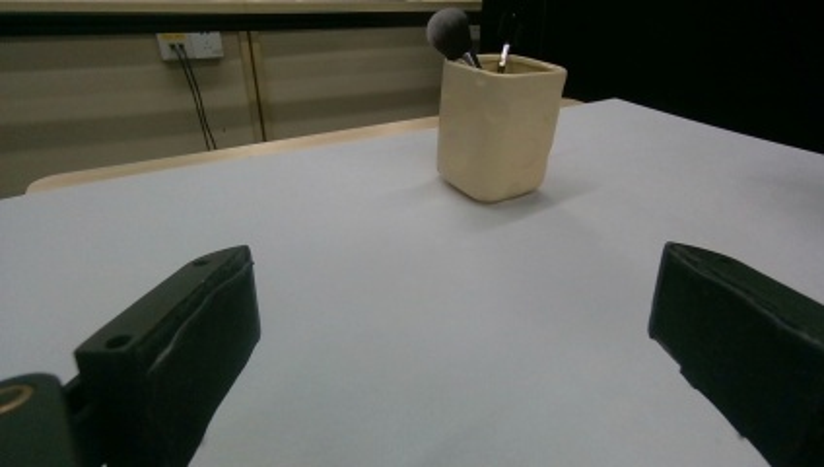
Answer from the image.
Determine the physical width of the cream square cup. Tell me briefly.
3.8 inches wide.
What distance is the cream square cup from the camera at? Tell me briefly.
Roughly 12.4 inches from the viewpoint.
